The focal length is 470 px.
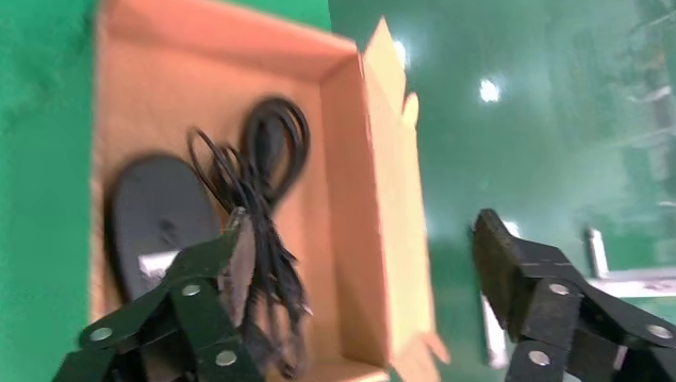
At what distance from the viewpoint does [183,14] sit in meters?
0.294

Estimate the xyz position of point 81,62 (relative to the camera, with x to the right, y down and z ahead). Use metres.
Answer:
(-0.159, -0.080, 0.286)

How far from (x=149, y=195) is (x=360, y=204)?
151 millimetres

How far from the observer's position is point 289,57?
34.9cm

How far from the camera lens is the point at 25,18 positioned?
0.272 meters

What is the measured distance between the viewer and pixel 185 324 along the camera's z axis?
3.72 inches

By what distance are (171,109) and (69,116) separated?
62mm

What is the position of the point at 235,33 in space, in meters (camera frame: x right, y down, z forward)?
(-0.069, -0.107, 0.317)

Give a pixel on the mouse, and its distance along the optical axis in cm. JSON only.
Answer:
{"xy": [149, 221], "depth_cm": 27.2}

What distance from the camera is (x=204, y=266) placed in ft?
0.380

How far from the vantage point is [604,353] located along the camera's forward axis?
0.100 metres

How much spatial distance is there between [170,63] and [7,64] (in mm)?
93

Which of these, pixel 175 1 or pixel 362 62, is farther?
pixel 362 62

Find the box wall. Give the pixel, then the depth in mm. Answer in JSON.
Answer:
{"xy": [379, 211], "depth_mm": 345}

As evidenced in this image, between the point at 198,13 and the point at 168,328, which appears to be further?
the point at 198,13

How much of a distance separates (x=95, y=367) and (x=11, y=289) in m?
0.200

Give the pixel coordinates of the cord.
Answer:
(276, 135)

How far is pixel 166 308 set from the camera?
0.104 meters

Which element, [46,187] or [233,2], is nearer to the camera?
[46,187]

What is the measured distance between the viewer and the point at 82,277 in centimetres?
25.8
